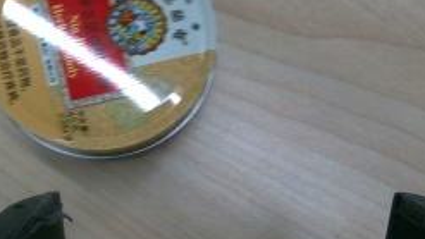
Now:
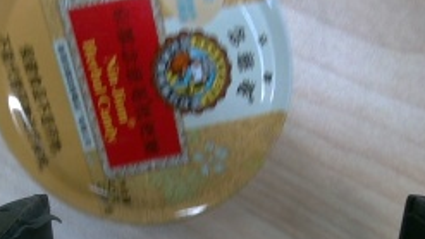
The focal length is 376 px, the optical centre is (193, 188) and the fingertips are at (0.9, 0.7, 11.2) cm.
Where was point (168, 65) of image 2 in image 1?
[118, 20]
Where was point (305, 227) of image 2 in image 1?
[260, 191]
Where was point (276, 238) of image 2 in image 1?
[234, 203]
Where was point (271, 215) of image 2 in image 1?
[224, 179]
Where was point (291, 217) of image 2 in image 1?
[244, 181]
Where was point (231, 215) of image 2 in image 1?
[188, 181]
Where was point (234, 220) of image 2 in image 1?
[192, 187]
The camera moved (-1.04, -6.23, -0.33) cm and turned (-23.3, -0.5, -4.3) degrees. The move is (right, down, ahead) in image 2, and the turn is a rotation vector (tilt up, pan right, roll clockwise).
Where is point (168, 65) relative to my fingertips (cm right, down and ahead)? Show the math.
Same point in image 1: (118, 20)
Lens distortion: small
Without the rotation = (118, 20) rotated by (23.3, 0.5, 4.3) degrees = (120, -228)
Disparity in y = -228 - 65 = -293 px
Pixels from centre = -228 - 188 = -416 px
Depth = (focal length * move down - pixels from centre * move ahead) / disparity = (376 * (-6.23) - (-416) * (-0.33)) / (-293) = (-2342.48 - 137.28) / (-293) = -2479.76 / (-293) = 8.5 cm
Right of the camera = (x - centre x) * depth / focal length = (168 - 193) * 8.5 / 376 = -0.6 cm
Down from the camera = (y - centre y) * depth / focal length = (65 - 188) * 8.5 / 376 = -2.8 cm
From the fingertips = (right, down, depth) - fingertips = (-0.6, -2.8, 8.5) - (0.9, 0.7, 11.2) = (-1.5, -3.5, -2.7) cm
Between the fingers? no
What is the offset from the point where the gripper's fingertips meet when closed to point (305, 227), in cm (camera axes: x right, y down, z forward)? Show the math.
Same point in image 1: (260, 191)
Lens distortion: small
Without the rotation = (260, 191) rotated by (23.3, 0.5, 4.3) degrees = (275, 36)
Disparity in y = 36 - 227 = -191 px
Pixels from centre = 36 - 188 = -152 px
Depth = (focal length * move down - pixels from centre * move ahead) / disparity = (376 * (-6.23) - (-152) * (-0.33)) / (-191) = (-2342.48 - 50.16) / (-191) = -2392.64 / (-191) = 12.5 cm
Right of the camera = (x - centre x) * depth / focal length = (305 - 193) * 12.5 / 376 = 3.7 cm
Down from the camera = (y - centre y) * depth / focal length = (227 - 188) * 12.5 / 376 = 1.3 cm
From the fingertips = (right, down, depth) - fingertips = (3.7, 1.3, 12.5) - (0.9, 0.7, 11.2) = (2.8, 0.6, 1.3) cm
Between the fingers? maybe
